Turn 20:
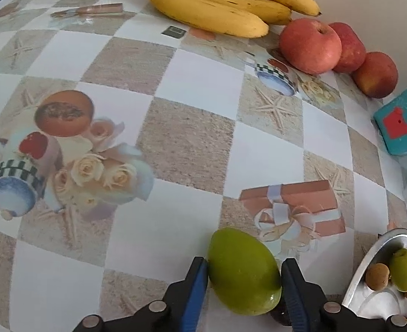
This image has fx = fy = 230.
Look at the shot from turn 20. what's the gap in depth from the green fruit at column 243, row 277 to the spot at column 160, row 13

The gap is 114 millimeters.

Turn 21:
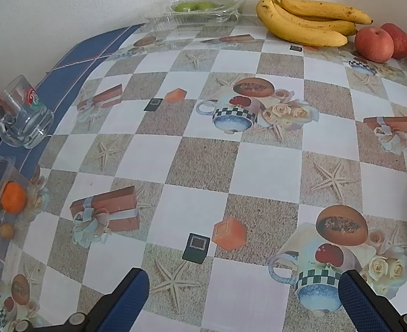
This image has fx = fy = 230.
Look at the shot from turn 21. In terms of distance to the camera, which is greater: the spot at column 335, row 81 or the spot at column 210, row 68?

The spot at column 210, row 68, it's more distant.

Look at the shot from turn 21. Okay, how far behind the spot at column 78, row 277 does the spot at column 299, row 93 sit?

Close to 71 millimeters.

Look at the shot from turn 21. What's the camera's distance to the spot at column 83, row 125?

Estimated at 316 millimeters.

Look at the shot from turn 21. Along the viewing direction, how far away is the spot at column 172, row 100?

Looks like 297 millimeters.

